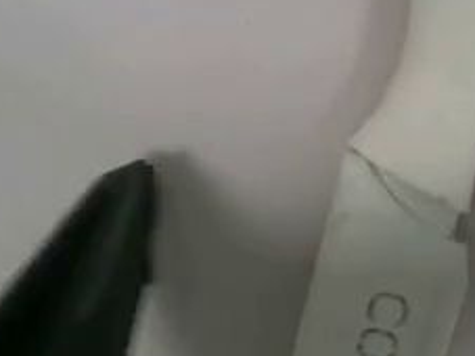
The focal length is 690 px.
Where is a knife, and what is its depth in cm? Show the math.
Position in the image: (390, 271)
Endpoints: (338, 189), (458, 220)
Size in pixels = sqrt((458 - 338)^2 + (220 - 189)^2) = 124 px
True size ≈ 2.5 cm
Distance = focal length * true size / size in pixels = 690 * 2.5 / 124 = 13.9 cm
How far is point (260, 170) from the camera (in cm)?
15.3
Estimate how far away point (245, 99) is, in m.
0.152
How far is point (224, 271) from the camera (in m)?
0.152
